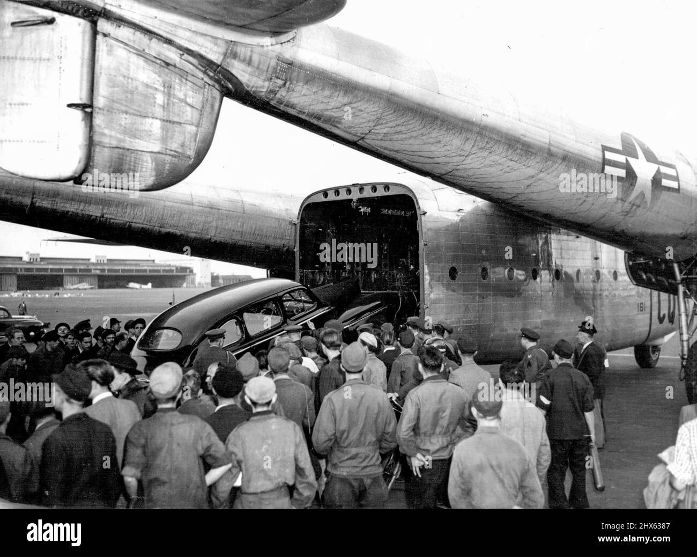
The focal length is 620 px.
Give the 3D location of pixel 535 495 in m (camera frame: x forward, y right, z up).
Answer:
(4.09, 1.23, -1.42)

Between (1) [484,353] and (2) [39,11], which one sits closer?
(2) [39,11]

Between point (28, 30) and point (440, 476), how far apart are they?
4.91 m

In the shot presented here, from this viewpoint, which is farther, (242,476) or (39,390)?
(39,390)

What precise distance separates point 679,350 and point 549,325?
1176 cm

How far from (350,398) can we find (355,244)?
7461 millimetres

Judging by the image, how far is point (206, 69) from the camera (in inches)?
213

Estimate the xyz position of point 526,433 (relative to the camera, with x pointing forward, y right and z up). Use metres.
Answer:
(4.92, 1.41, -1.23)

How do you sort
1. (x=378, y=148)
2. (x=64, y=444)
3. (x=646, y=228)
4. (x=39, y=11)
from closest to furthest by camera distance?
(x=64, y=444) < (x=39, y=11) < (x=378, y=148) < (x=646, y=228)

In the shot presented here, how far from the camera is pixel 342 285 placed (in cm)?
1196

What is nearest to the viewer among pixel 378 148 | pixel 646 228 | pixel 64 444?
pixel 64 444

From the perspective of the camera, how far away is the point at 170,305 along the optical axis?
11.2 m

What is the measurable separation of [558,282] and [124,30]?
31.6 ft

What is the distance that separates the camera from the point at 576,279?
41.5 feet

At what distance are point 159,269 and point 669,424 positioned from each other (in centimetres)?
1157

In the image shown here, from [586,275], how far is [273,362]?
30.4ft

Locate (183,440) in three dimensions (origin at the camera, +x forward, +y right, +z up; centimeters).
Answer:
(405, -108, -106)

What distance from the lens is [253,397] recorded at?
4.21m

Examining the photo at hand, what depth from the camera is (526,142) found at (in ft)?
25.2

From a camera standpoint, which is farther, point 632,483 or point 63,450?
point 632,483

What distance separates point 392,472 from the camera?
7.01m

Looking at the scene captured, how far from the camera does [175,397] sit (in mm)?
4184

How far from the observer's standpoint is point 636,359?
1558 cm
